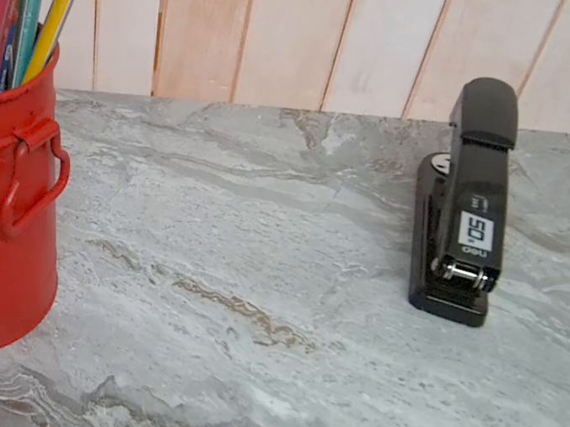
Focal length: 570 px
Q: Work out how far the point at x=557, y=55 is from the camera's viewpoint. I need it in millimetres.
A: 524 millimetres
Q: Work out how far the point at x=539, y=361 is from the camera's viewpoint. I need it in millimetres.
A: 315 millimetres
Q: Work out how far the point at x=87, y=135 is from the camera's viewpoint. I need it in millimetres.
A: 383 millimetres
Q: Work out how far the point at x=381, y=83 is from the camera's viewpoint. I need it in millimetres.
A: 508 millimetres
